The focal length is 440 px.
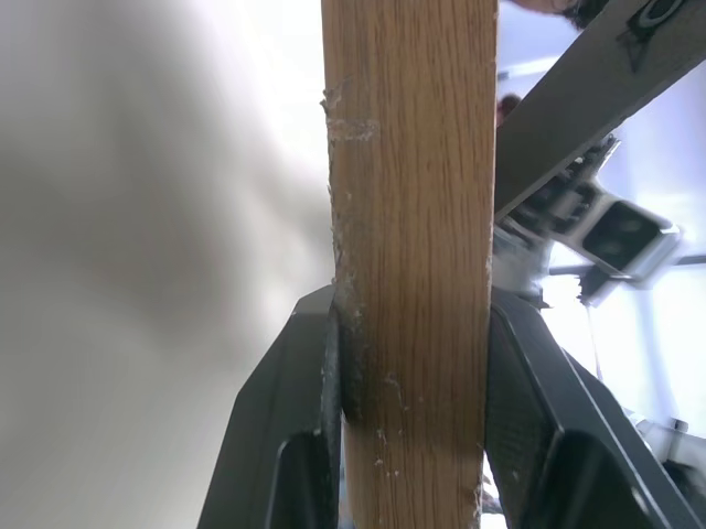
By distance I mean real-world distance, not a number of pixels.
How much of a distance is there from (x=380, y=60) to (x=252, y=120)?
0.417ft

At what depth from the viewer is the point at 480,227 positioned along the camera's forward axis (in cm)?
7.1

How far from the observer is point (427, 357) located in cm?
7.4

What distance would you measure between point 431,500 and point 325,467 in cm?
3.3

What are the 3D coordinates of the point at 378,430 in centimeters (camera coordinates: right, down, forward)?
(0.5, 3.0, 7.8)

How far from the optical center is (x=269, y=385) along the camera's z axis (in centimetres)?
6.3

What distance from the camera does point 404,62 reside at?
0.068 m

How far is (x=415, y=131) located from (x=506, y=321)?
0.114 ft

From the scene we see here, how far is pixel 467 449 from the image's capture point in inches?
3.03

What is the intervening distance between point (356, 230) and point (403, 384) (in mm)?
28

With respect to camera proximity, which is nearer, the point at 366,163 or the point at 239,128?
the point at 366,163

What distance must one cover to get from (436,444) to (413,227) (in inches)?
1.53

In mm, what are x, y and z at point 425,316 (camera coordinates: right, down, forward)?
(12, 9, 73)

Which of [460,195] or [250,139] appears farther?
[250,139]

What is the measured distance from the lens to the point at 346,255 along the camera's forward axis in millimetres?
74

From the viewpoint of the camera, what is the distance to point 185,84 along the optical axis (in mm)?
147

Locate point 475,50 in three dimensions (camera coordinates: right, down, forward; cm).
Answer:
(1.9, -3.4, 6.8)

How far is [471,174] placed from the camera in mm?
70

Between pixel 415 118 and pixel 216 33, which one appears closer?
pixel 415 118

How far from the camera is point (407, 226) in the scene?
0.072 metres

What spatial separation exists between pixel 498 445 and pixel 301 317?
0.039m
